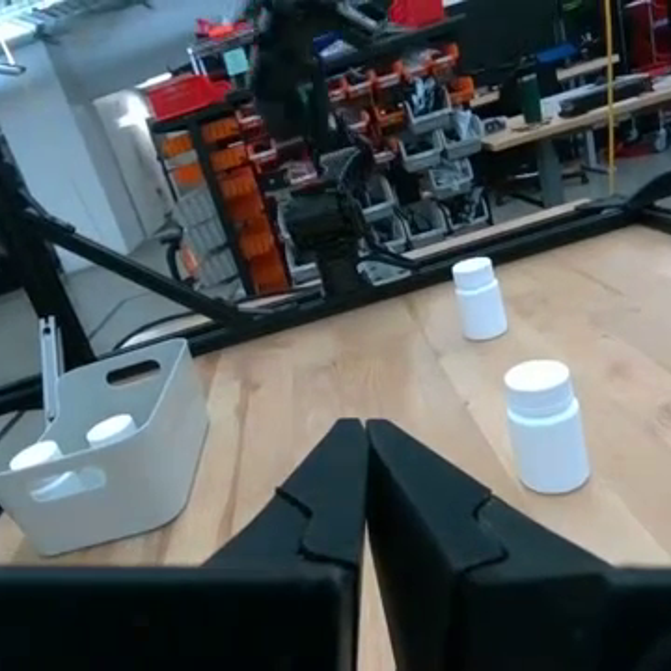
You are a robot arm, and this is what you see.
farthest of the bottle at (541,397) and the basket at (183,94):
basket
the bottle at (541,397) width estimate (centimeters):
4.0
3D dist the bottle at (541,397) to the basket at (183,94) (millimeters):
2642
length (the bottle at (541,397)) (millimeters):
79
